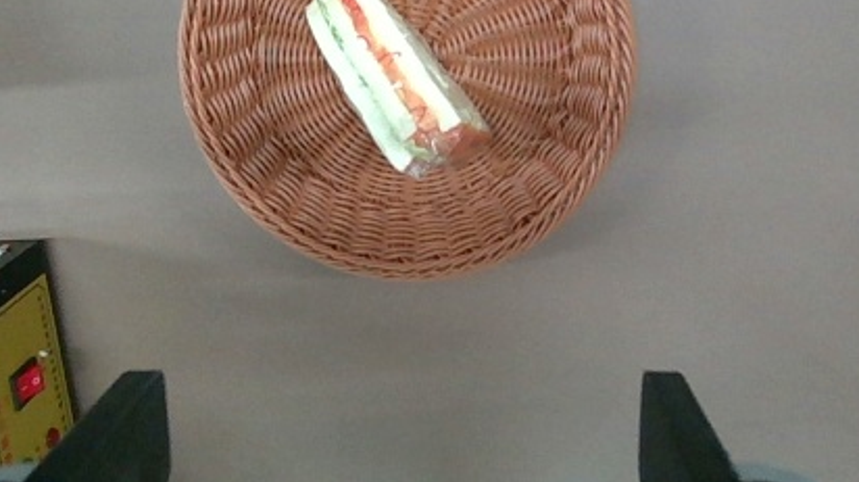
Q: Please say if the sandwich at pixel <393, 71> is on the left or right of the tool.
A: Left.
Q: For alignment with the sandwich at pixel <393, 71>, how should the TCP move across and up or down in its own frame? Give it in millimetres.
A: 32mm left; 31mm up.
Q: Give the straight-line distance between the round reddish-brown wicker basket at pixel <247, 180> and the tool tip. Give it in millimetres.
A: 403mm.
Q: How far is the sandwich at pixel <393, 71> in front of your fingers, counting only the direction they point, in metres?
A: 0.324m.
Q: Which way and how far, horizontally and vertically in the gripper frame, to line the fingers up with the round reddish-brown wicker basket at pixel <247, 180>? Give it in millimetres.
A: 135mm left; 47mm down.
